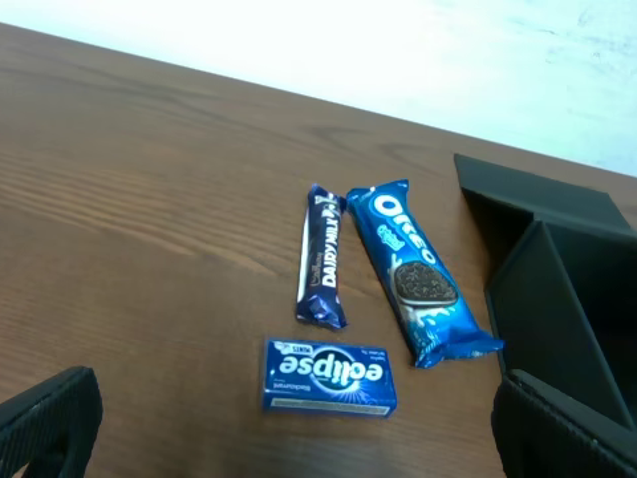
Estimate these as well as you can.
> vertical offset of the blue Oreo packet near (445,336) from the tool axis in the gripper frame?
102 millimetres down
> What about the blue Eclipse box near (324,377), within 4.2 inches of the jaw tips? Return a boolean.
false
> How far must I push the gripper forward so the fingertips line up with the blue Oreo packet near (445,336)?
145 millimetres
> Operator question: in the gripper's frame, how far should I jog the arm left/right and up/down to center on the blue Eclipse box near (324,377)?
18 millimetres right / 106 millimetres down
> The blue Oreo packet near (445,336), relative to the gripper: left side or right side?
right
